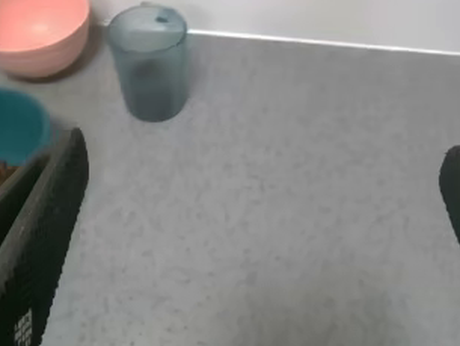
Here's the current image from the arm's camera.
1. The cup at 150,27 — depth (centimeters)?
56 cm
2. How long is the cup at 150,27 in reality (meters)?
0.13 m
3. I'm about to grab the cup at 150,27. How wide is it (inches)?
3 in
